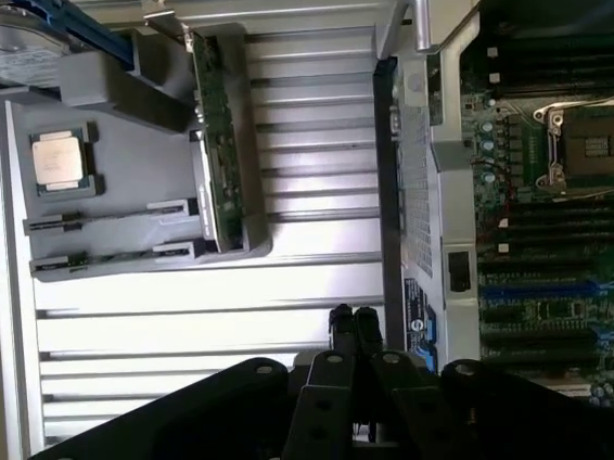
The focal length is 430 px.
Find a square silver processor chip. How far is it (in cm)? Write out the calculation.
Location: (58, 158)
Edges: (54, 133), (61, 189)
Size in the image = √((61 − 54)² + (189 − 133)²) = 56 px
Actual size ≈ 4.9 cm
Depth = focal length × actual size ÷ size in the image = 430 × 4.9 ÷ 56 = 37.6 cm
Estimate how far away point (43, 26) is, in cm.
24.9
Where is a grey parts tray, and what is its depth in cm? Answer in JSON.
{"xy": [138, 224], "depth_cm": 37.2}
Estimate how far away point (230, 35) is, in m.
0.363
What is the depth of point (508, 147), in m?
0.351
